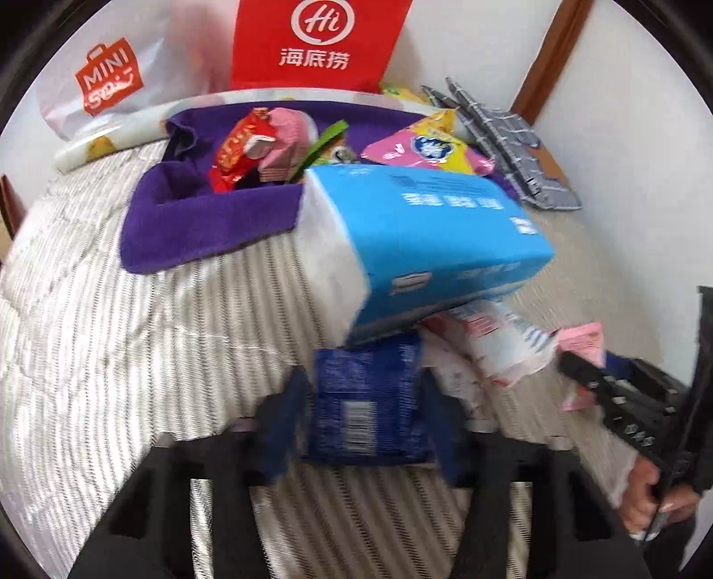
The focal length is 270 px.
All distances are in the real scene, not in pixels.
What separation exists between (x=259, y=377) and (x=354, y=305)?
0.059 m

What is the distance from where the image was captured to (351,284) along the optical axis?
0.112 meters

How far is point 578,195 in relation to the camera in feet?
1.569

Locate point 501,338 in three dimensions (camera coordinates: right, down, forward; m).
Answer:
(0.073, 0.018, 0.130)

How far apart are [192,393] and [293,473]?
2.39 inches

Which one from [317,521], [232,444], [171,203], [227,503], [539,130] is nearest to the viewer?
[227,503]

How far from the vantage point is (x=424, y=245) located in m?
0.115

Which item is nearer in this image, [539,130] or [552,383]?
[552,383]

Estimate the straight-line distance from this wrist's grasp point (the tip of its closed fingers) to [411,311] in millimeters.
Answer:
40

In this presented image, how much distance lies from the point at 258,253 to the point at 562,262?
1.086 feet

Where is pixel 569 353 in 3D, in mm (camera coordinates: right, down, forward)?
(160, 38, 166)

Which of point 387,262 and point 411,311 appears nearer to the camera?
point 387,262

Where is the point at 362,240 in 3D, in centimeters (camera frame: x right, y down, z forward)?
(0.0, -2.5, 10.8)

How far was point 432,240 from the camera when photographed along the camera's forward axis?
0.386ft

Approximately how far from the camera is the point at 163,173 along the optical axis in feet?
0.452

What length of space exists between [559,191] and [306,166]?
468mm

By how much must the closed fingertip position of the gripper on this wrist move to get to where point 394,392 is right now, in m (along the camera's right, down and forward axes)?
(0.014, 0.005, -0.012)

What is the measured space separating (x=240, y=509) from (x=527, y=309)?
231 millimetres

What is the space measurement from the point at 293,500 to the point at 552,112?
864mm

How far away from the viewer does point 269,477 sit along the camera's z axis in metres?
0.063

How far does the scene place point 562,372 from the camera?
0.165m

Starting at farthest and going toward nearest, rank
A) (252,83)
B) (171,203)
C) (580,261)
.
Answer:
(580,261) → (252,83) → (171,203)

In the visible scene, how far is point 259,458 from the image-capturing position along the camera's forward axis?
6.6cm

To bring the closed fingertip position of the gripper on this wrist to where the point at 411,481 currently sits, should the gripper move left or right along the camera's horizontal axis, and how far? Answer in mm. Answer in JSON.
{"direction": "right", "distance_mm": 24}

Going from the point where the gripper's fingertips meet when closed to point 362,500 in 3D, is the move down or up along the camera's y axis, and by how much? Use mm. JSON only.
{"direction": "down", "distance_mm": 55}

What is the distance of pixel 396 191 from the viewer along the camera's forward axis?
130mm

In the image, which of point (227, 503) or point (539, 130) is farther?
point (539, 130)
